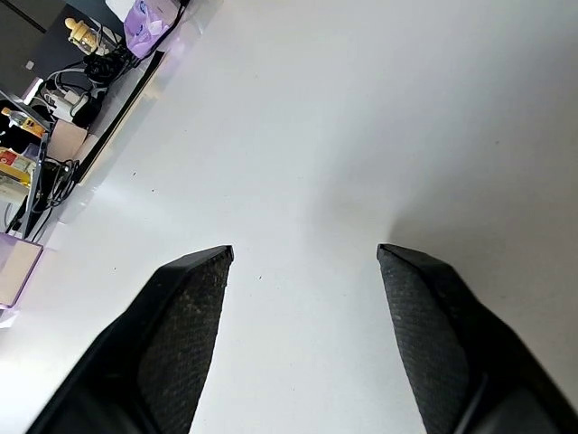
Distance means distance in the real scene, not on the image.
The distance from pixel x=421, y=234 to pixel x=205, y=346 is 3.1 in.
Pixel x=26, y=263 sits 15.8 in from the camera.
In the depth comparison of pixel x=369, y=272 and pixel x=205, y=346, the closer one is pixel x=205, y=346.
